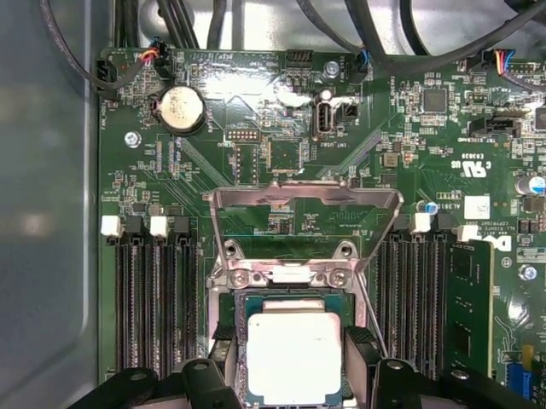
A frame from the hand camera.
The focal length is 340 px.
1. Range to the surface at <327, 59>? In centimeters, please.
16.5 cm
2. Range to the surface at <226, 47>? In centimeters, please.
17.7 cm
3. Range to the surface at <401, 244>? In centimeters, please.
16.3 cm
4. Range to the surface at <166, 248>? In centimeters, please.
15.8 cm
